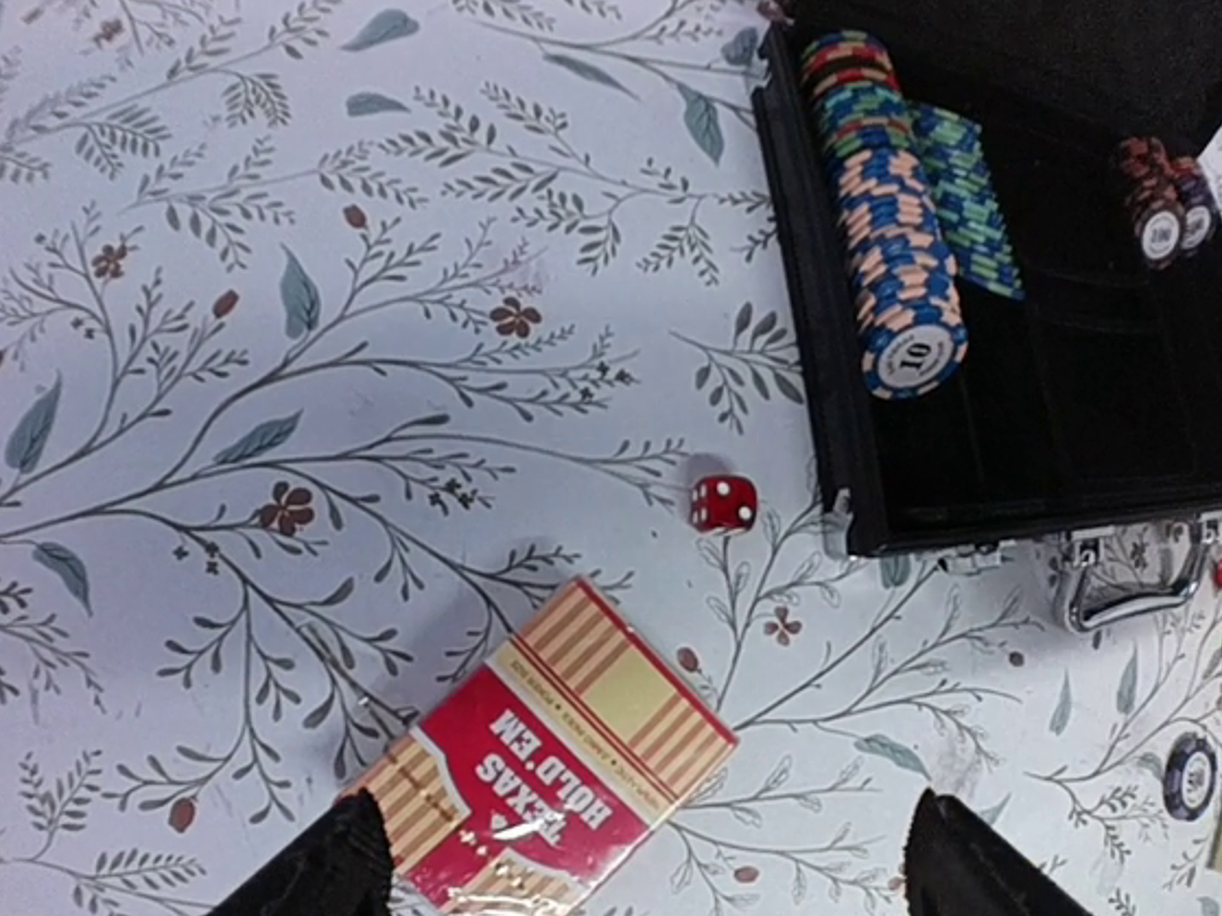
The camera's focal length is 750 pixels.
A grasp on the red die at (722, 503) requires a jaw opening of about 2.0 cm.
The red die at (722, 503) sits 21.7 cm from the camera.
